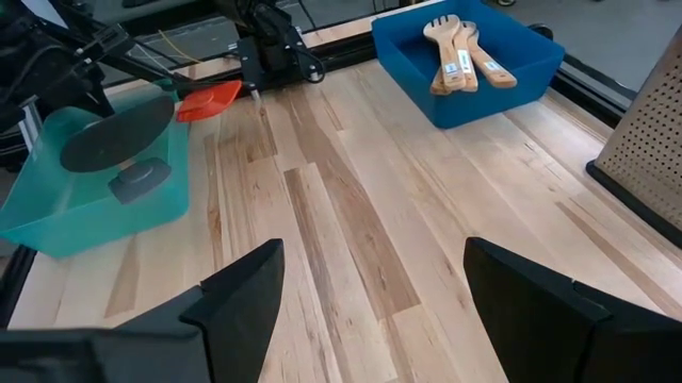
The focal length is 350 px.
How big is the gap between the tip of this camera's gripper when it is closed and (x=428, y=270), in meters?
0.24

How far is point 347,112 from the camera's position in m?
0.53

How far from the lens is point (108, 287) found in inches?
14.59

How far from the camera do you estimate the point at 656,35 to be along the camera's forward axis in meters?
2.09

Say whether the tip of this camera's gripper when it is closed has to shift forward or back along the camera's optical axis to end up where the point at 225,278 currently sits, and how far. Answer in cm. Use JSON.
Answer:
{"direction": "back", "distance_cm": 3.2}

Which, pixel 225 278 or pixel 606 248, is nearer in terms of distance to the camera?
pixel 225 278

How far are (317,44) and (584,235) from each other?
578 millimetres

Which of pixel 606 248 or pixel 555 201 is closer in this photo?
pixel 606 248

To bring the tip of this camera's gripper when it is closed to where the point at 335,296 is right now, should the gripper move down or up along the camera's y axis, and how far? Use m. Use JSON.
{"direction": "down", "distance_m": 0.083}

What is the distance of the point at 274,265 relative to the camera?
0.09 m

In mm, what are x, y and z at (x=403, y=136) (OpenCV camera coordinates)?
(76, -74, 475)

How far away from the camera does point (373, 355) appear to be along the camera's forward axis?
0.29 m

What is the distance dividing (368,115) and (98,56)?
0.36 metres

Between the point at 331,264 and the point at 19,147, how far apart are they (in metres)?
0.58

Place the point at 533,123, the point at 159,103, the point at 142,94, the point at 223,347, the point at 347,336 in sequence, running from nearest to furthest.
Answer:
the point at 223,347 < the point at 347,336 < the point at 159,103 < the point at 533,123 < the point at 142,94

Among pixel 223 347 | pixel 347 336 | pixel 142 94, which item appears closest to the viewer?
pixel 223 347

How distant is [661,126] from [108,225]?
56.9 cm

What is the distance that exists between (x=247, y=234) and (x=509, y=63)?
46.9 centimetres

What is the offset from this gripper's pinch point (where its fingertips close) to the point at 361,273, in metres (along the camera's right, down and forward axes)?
(0.003, 0.065, 0.234)

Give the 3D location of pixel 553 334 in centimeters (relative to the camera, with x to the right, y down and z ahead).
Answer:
(4.1, 2.9, 6.8)

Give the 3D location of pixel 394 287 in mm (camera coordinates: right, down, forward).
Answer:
(44, 93, 328)

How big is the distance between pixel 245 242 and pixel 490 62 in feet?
1.25

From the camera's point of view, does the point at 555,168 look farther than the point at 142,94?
No

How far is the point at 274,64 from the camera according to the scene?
1.943 ft

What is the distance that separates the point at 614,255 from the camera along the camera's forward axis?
32.0cm

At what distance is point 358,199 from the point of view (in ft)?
1.34

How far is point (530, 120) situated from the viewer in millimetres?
462
